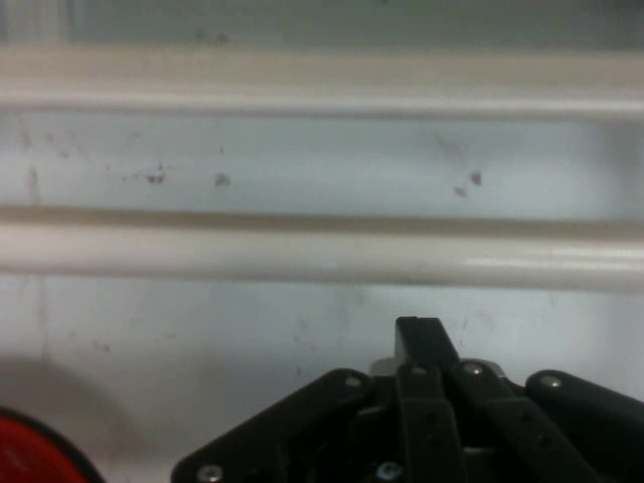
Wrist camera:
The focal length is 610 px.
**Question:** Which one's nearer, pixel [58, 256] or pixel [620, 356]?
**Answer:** pixel [58, 256]

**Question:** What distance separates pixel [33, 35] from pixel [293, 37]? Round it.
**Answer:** approx. 16 centimeters

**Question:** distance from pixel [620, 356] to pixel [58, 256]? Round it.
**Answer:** approx. 26 centimeters

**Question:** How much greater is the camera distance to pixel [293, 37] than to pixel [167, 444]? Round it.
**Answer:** approx. 7 centimeters

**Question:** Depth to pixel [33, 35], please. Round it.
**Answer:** approx. 37 centimeters

